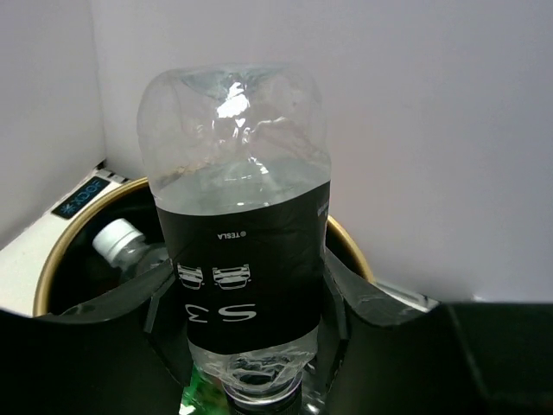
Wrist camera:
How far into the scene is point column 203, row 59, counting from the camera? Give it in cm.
Estimated at 48.6 centimeters.
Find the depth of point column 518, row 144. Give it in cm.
It's 43.5 centimeters away.
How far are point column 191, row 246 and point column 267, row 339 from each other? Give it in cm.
Roughly 3.9 centimeters in a straight line.
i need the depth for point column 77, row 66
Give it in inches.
Somewhere near 20.1 inches.
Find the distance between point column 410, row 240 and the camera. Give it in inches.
The depth is 22.8 inches.
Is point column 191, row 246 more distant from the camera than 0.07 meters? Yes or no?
Yes
